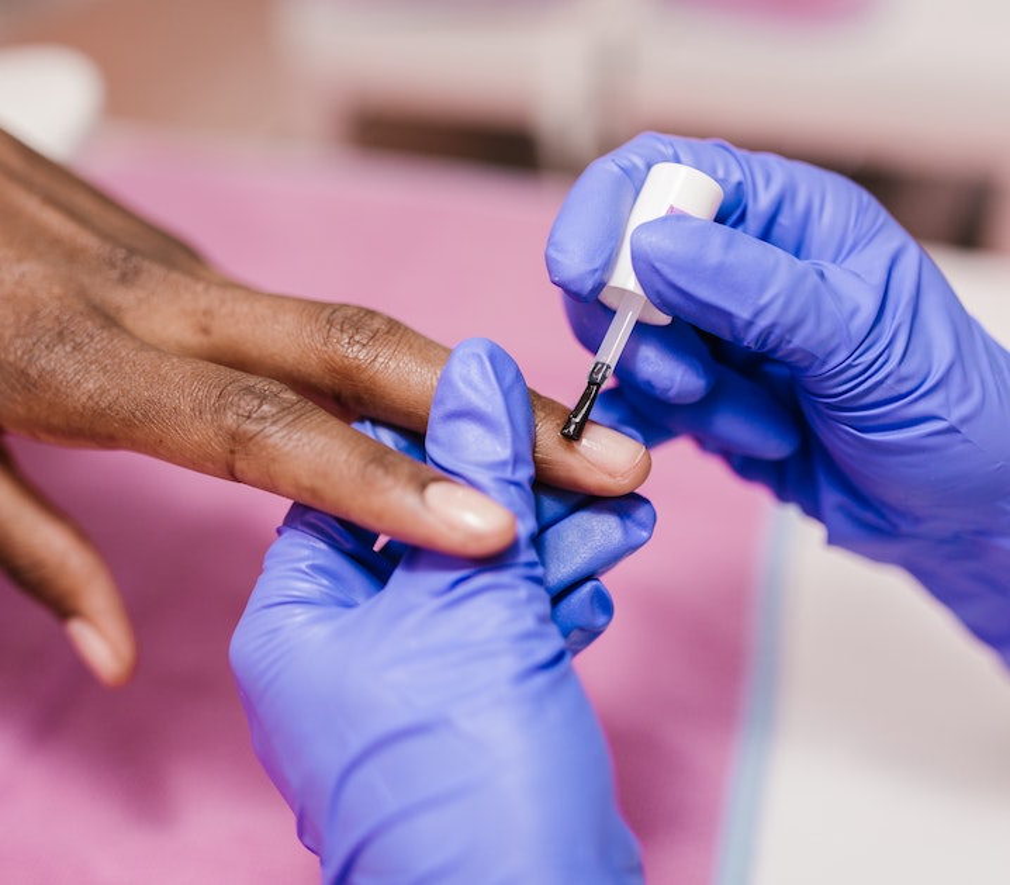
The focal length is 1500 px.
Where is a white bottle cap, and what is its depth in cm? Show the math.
Location: (657, 204)
Edges: (615, 310), (691, 168)
Span in the image = sqrt((691 - 615)^2 + (310 - 168)^2) = 161 px
True span: about 2.8 cm
Depth = focal length * true span / span in the image = 1500 * 2.8 / 161 = 26.1 cm
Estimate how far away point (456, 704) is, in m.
0.23
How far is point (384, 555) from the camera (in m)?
0.27
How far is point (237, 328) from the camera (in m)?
0.29
